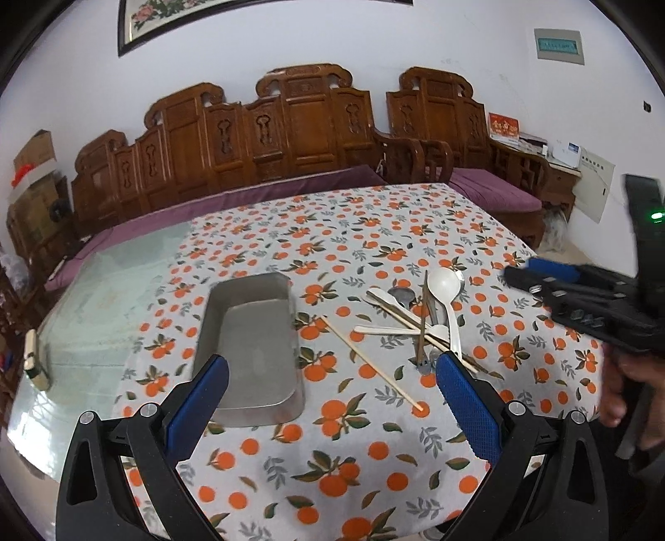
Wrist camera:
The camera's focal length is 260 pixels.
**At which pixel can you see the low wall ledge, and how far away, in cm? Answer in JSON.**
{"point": null, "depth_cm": null}

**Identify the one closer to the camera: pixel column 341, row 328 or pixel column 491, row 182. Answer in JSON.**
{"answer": "pixel column 341, row 328"}

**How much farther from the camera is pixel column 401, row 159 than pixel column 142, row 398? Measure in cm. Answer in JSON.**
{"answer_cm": 67.8}

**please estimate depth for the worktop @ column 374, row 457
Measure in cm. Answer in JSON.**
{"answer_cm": 21.5}

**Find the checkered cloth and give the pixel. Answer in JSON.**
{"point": null}

